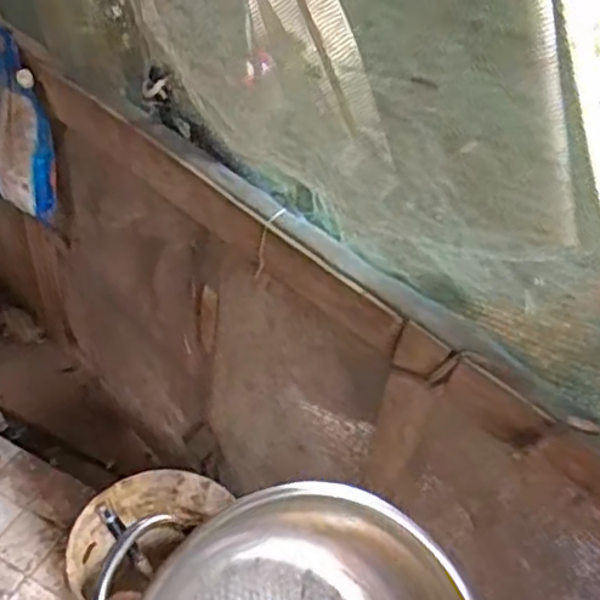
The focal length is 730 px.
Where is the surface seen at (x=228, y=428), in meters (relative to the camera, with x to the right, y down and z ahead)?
(-0.111, 0.199, 1.134)

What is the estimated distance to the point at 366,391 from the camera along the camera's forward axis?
0.971m

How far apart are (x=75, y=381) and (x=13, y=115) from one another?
0.664 metres

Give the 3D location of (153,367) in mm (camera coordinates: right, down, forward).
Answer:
(-266, 122, 1315)

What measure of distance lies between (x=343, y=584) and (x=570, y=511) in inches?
11.59

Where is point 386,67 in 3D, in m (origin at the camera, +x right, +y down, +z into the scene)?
(0.068, -0.184, 0.591)

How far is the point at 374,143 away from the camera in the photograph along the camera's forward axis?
2.196ft

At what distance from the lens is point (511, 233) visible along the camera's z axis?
629mm

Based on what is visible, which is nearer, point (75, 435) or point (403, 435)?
point (403, 435)

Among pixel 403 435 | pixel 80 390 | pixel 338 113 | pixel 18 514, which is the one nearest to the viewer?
pixel 338 113

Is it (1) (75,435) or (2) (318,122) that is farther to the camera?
(1) (75,435)

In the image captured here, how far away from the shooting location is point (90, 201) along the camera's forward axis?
3.864 feet

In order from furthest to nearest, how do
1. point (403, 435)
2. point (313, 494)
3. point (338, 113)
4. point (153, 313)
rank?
point (153, 313), point (403, 435), point (338, 113), point (313, 494)

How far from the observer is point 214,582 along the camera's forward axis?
49.9 centimetres

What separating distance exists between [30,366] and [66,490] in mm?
366

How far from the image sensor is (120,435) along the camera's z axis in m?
1.544

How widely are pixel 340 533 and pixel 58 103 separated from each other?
81.9 cm

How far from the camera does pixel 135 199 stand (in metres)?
1.070

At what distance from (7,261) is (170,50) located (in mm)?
1067

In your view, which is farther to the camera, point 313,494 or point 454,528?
point 454,528

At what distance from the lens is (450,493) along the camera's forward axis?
36.46 inches

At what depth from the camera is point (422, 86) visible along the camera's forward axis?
0.585m

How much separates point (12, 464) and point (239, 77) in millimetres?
1043
